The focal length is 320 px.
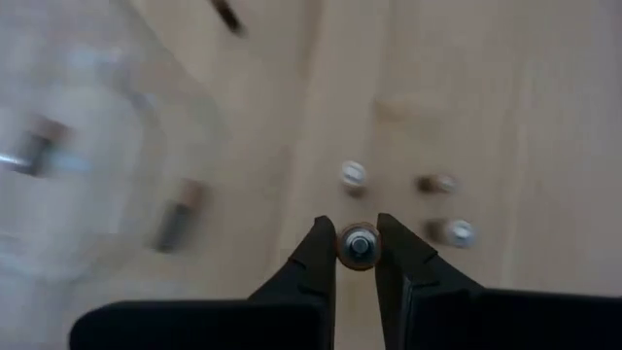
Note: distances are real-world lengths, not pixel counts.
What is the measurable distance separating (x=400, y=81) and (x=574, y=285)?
0.153 meters

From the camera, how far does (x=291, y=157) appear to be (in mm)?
207

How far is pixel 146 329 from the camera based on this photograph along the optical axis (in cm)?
3.6

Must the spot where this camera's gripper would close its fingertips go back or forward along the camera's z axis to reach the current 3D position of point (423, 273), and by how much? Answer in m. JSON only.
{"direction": "back", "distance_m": 0.044}

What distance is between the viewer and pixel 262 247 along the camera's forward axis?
0.658ft

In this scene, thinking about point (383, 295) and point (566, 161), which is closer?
point (383, 295)

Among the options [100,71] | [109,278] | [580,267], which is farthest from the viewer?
[100,71]

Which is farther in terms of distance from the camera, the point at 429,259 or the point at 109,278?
the point at 109,278

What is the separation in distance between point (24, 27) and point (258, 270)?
0.282 metres

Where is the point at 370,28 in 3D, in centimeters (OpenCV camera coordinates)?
(3.9, -10.1, 21.3)

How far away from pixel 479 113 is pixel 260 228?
0.507 feet

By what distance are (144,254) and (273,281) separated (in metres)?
0.184

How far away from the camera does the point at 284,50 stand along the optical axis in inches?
8.68

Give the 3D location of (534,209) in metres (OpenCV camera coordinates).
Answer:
(0.127, 0.018, 0.179)

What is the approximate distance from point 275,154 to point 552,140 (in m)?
0.168

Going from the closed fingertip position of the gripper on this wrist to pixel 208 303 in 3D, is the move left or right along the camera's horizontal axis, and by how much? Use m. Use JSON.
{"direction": "left", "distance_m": 0.022}

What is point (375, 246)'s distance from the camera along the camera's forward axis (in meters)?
0.084

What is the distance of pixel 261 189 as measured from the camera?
207mm

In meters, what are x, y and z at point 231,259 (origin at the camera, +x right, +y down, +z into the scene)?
(-0.052, 0.052, 0.202)

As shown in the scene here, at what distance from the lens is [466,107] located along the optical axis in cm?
19.5

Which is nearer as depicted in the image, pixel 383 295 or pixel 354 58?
pixel 383 295

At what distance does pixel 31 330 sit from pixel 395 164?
27.0 centimetres

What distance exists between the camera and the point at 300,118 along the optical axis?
210 millimetres

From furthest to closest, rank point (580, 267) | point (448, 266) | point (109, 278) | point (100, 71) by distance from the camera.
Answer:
point (100, 71) > point (109, 278) > point (580, 267) > point (448, 266)

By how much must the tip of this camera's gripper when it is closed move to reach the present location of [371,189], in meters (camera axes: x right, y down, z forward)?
(0.026, -0.012, 0.086)

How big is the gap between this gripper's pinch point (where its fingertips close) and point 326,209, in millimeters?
89

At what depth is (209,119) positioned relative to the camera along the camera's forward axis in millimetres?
221
